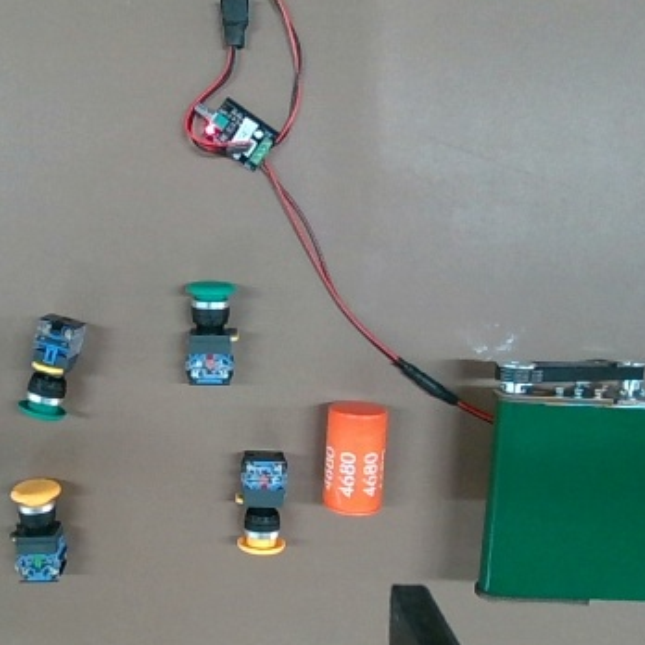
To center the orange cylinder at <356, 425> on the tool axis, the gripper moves 4.2 inches right and 1.6 inches down.
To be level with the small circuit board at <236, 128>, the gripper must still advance 15.6 inches.
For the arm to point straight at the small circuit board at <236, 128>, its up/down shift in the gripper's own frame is 7.2 inches up.
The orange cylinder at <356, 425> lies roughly 15.5 inches from the fingertips.
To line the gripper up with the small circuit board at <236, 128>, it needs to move 0.6 inches right.
